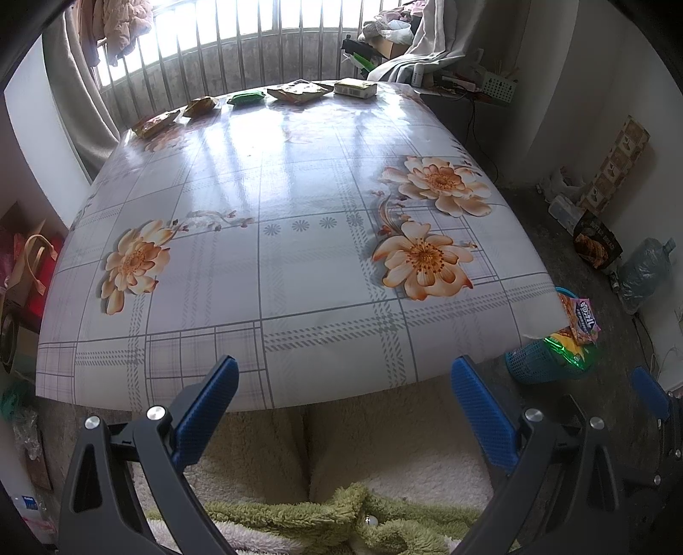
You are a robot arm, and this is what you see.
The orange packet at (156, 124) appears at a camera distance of 36.4 centimeters.
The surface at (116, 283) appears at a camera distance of 19.1 centimeters.
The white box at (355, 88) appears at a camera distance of 41.6 centimeters.
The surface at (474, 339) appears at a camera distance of 18.3 centimeters.
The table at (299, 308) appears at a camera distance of 19.0 centimeters.
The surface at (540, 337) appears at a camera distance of 18.3 centimeters.
